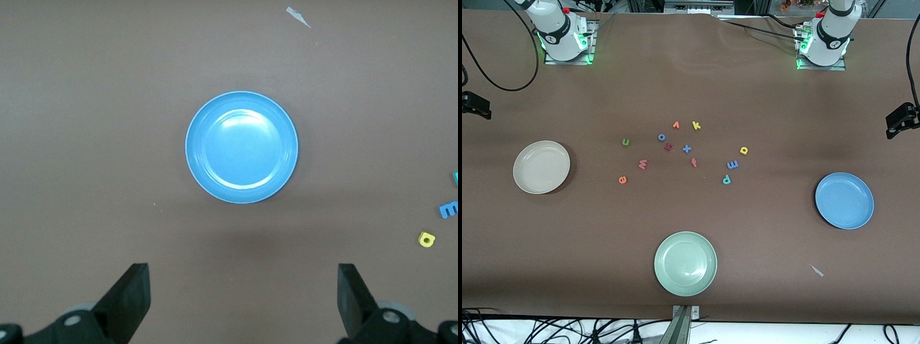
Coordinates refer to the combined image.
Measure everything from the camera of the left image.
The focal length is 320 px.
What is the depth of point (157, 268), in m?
0.601
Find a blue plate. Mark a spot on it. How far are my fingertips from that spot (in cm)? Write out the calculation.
Where the fingertips would meet: pixel (244, 270), depth ≈ 16.4 cm
Blue plate: pixel (243, 146), depth ≈ 57.7 cm
Forward = object depth - fingertip depth = 57.7 - 16.4 = 41.3 cm
Right of the fingertips ≈ -2.8 cm
Down from the fingertips ≈ -6.7 cm
Total distance = √(forward² + right² + down²) = √(41.3² + (-2.8)² + (-6.7)²) = 41.9 cm
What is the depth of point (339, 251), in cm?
59.0
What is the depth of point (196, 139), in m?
0.568
